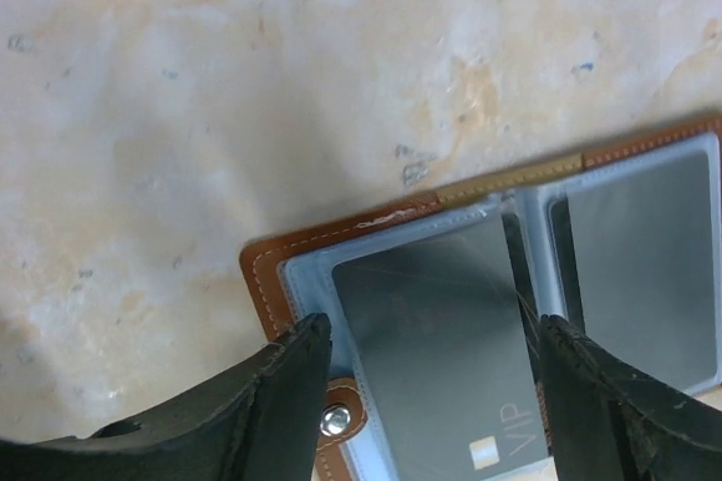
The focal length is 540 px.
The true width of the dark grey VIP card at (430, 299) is 2 inches.
